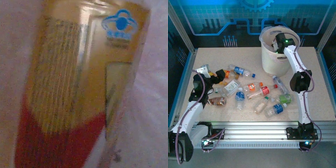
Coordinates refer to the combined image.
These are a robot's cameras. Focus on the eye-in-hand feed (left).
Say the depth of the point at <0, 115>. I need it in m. Roughly 0.223 metres from the viewpoint.
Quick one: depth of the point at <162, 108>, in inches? Looks like 8.1 inches.
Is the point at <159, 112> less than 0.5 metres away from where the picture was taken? Yes.
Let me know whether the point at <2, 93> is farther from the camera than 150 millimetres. Yes.
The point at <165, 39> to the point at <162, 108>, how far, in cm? About 6.3 centimetres, straight-line.
